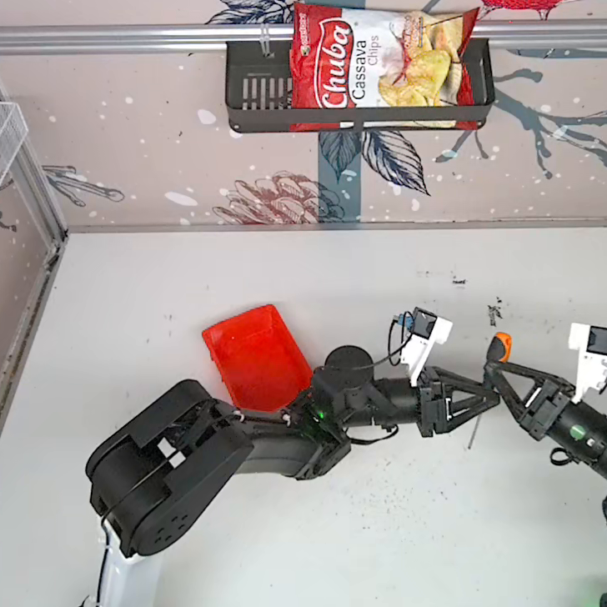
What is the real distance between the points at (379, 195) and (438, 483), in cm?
58.0
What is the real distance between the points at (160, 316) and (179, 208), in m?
0.256
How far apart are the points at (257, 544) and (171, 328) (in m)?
0.409
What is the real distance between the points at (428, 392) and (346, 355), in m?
0.107
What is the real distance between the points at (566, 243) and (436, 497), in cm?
60.4
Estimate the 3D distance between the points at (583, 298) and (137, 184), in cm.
88.1
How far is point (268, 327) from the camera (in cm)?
106.2
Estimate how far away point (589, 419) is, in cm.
67.6
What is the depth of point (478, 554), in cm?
83.7
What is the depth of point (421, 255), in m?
1.234
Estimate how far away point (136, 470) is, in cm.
50.9
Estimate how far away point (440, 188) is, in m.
1.215
